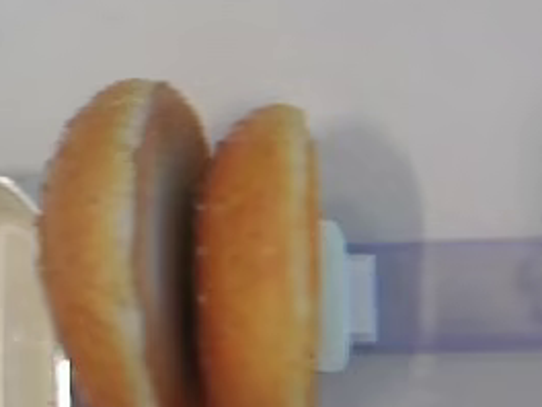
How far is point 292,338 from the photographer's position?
0.21m

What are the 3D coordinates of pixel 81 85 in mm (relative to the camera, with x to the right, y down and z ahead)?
(-61, -38, 326)

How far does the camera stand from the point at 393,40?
313 mm

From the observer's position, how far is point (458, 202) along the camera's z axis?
12.01 inches

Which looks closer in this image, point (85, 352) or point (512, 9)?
point (85, 352)

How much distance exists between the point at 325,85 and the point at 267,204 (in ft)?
0.34

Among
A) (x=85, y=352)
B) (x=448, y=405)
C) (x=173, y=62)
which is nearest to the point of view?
(x=85, y=352)

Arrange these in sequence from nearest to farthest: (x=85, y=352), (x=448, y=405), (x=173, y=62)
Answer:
(x=85, y=352)
(x=448, y=405)
(x=173, y=62)

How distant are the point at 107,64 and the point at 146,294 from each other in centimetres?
13.2

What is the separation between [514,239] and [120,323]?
0.14 meters

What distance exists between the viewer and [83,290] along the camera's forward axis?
0.21 meters

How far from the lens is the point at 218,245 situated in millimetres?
223

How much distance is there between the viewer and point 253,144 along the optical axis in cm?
23.2

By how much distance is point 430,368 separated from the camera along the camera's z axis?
0.990ft

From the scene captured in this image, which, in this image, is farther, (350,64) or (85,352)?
(350,64)

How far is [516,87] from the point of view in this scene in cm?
30.6

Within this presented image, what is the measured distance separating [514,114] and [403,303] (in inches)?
2.61

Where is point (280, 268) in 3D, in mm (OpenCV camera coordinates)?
(2, 14, 214)

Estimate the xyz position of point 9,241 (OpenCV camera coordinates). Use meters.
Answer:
(-0.084, 0.012, 0.323)

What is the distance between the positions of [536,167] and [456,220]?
29 mm

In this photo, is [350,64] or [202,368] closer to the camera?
[202,368]

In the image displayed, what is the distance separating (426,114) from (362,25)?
0.112 ft

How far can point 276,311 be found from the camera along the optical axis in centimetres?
21.4
